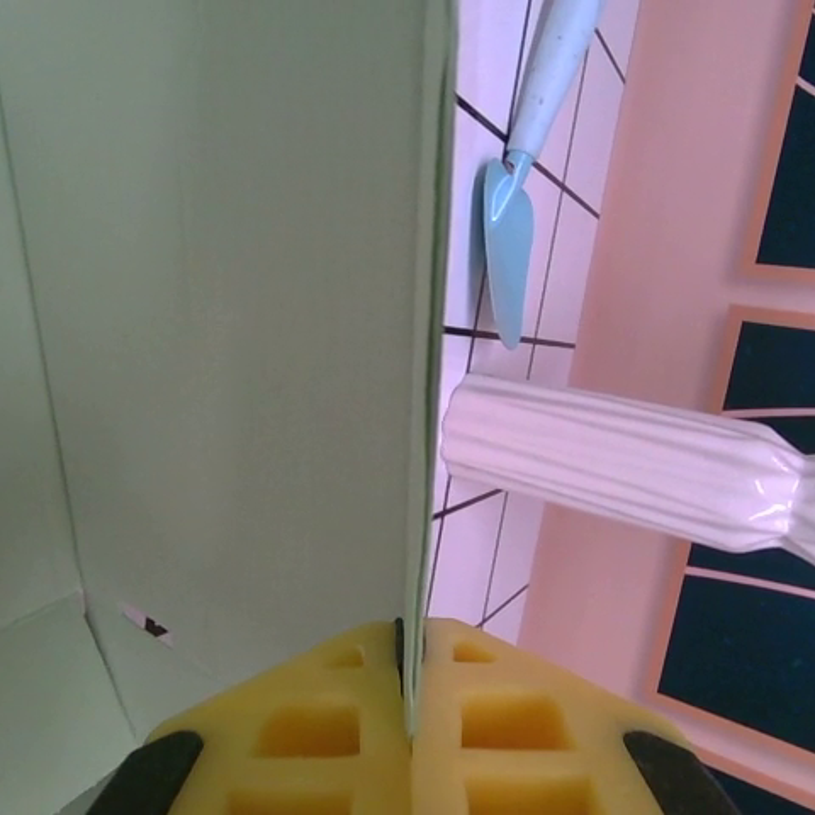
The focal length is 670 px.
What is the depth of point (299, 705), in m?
0.070
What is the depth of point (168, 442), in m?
0.133
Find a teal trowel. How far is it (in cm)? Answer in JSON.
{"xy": [554, 33], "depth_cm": 32.9}
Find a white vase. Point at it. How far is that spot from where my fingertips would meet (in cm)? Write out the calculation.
Where the fingertips would meet: pixel (408, 662), depth ≈ 9.3 cm
White vase: pixel (720, 483), depth ≈ 28.0 cm
Forward = object depth − fingertip depth = 28.0 − 9.3 = 18.7 cm
Right of the fingertips ≈ 13.6 cm
Down from the fingertips ≈ -0.6 cm
Distance = √(forward² + right² + down²) = √(18.7² + 13.6² + (-0.6)²) = 23.1 cm
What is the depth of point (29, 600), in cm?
15.5
